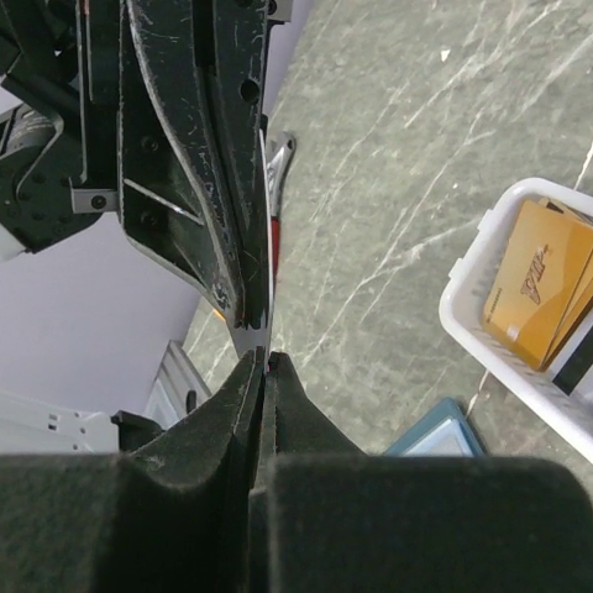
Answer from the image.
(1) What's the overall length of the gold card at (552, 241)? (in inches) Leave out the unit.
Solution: 3.3
